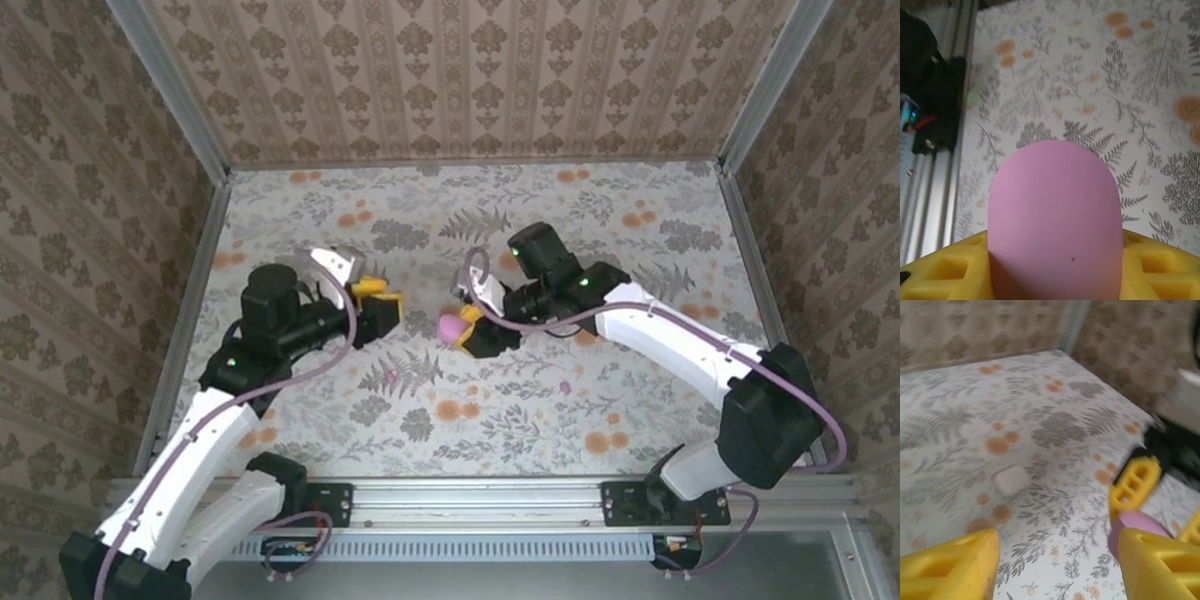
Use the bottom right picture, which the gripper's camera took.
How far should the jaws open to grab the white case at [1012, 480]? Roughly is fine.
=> 56 millimeters
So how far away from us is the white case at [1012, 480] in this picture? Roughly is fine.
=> 395 millimeters
